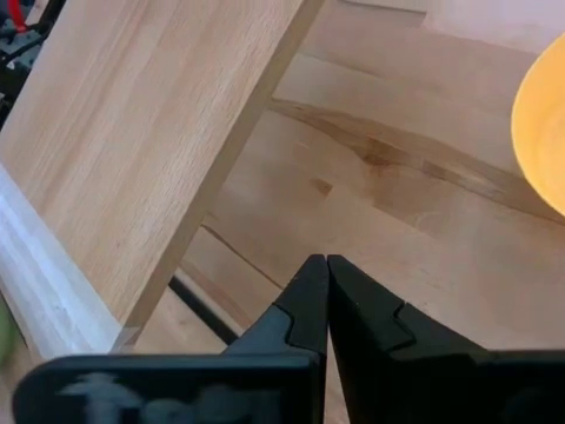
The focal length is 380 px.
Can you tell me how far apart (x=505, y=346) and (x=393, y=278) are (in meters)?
0.073

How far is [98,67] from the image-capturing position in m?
0.216

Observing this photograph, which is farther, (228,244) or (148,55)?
(228,244)

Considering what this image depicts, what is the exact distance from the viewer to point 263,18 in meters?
0.156

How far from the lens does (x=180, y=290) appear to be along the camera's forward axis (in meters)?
0.349

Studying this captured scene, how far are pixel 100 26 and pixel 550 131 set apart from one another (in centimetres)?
26.3

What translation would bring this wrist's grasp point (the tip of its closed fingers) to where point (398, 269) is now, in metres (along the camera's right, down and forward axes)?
(0.061, 0.019, 0.139)

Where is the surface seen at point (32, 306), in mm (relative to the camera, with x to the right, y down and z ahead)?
(-126, 48, 197)

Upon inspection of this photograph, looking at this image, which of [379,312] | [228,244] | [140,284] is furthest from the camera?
[228,244]

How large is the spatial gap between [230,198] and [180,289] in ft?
0.307

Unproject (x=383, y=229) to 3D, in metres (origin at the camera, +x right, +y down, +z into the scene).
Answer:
(0.069, 0.012, 0.259)

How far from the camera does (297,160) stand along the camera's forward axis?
0.312 meters

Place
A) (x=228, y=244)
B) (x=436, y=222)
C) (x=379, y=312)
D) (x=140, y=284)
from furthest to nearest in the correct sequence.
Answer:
(x=228, y=244)
(x=436, y=222)
(x=140, y=284)
(x=379, y=312)

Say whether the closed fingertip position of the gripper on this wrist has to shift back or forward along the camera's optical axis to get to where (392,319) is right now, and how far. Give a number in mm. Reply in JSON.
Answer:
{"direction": "back", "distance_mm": 40}

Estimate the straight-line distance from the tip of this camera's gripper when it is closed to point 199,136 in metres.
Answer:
0.087

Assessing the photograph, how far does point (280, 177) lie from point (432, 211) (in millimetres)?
126

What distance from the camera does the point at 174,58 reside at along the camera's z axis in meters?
0.181

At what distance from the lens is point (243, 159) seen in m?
0.344

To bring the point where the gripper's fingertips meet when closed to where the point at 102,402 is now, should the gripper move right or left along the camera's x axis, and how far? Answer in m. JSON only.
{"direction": "left", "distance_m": 0.031}

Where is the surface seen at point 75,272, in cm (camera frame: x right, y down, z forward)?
(-9.8, 2.9, 18.4)

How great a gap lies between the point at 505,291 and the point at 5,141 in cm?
32.7

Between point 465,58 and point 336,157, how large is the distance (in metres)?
0.111

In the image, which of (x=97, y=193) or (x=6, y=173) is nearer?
(x=97, y=193)

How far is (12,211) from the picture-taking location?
232mm

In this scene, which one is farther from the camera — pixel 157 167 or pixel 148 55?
pixel 148 55

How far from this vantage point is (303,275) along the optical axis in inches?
3.57

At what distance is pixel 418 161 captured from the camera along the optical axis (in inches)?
10.10
